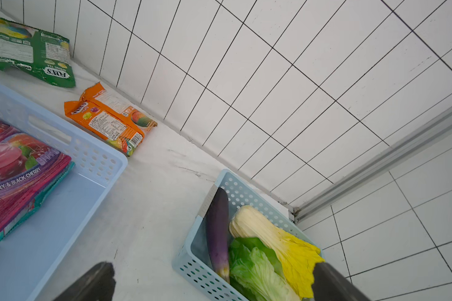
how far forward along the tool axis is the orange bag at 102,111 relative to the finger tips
Around 37.5 cm forward.
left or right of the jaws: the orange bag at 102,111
Going by the photo, left.
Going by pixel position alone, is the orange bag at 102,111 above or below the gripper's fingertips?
In the image, the orange bag at 102,111 is above the gripper's fingertips.
